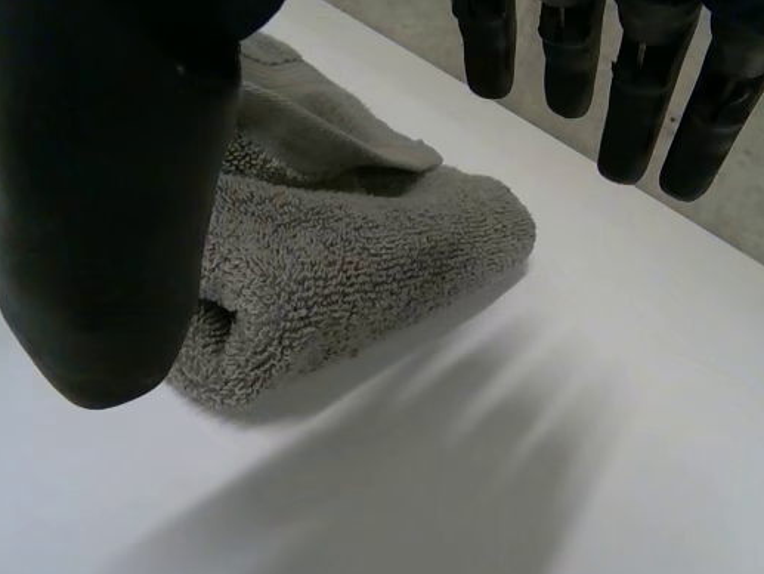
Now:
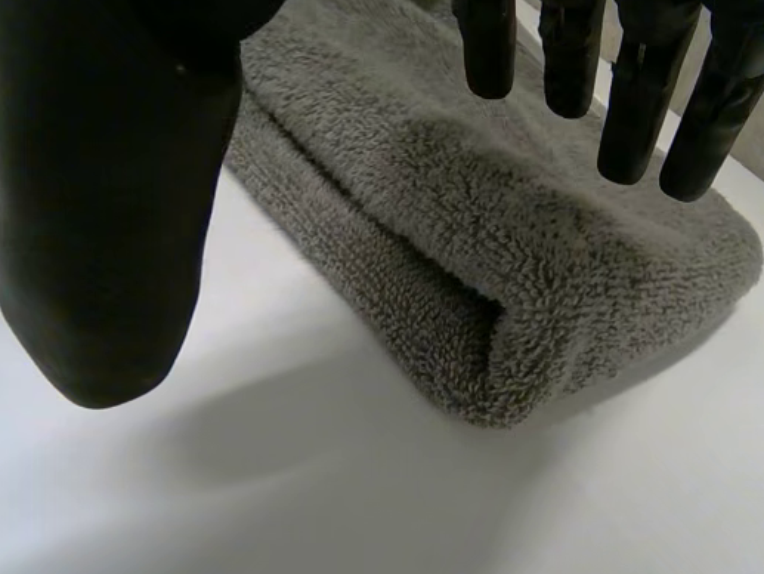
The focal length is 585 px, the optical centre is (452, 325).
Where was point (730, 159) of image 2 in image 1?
[539, 131]
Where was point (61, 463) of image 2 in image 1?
out of view
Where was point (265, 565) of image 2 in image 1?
out of view
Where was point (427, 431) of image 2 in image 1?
[160, 409]
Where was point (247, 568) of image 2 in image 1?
out of view
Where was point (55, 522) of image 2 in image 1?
out of view
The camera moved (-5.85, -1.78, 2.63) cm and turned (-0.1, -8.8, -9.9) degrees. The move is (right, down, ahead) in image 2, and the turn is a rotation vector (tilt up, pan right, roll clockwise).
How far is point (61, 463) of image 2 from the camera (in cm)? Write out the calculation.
Same point in image 1: out of view, so can't triangulate
Estimated depth ≈ 12.3 cm
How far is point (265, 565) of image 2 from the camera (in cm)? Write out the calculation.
Same point in image 1: out of view, so can't triangulate
Estimated depth ≈ 12.5 cm
